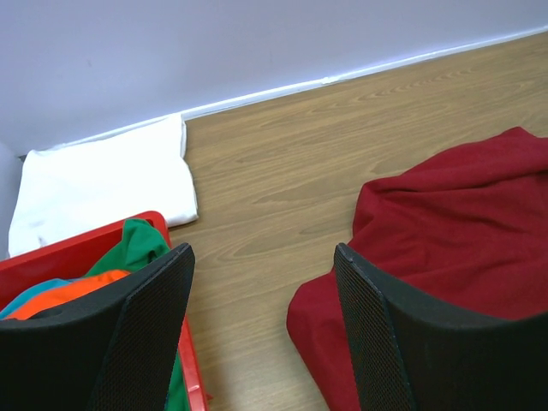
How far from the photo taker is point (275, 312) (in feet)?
1.336

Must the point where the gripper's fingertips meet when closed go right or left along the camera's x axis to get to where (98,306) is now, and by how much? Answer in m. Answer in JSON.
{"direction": "left", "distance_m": 0.036}

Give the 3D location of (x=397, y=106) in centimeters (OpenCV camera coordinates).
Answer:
(22.0, -18.7, 60.5)

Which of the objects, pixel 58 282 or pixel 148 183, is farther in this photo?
pixel 148 183

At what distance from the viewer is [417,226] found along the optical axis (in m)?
0.450

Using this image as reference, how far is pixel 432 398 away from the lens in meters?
0.063

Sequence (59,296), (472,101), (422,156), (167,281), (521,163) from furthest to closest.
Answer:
(472,101) → (422,156) → (521,163) → (59,296) → (167,281)

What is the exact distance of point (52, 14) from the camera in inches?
18.81

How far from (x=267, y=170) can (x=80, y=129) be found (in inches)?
14.93

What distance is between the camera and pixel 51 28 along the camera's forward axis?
492mm

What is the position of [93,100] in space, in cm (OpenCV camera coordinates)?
(-32.6, -19.5, 59.4)

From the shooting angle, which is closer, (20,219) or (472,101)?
(20,219)

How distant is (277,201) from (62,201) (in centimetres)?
32.4

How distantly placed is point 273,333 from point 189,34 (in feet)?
1.586

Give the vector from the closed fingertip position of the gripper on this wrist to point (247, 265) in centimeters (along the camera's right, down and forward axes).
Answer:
(-3.3, 5.5, 29.8)

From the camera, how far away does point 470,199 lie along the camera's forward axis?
0.437 meters

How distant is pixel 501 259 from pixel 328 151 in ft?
0.946

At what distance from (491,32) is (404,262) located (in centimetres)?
60.8

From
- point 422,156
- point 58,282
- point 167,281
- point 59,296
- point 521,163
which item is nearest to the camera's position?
point 167,281

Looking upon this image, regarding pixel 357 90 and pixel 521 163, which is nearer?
pixel 521 163

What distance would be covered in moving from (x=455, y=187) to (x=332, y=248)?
0.188m

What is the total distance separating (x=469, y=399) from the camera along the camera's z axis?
0.173 ft

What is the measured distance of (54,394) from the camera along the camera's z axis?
0.201 ft

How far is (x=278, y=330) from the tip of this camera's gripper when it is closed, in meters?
0.275

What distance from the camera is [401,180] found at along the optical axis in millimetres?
461

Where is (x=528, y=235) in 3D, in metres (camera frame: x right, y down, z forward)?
(0.329, 0.034, 0.432)

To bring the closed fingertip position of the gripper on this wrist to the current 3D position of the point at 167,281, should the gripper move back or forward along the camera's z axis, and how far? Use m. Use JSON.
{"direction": "back", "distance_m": 0.035}
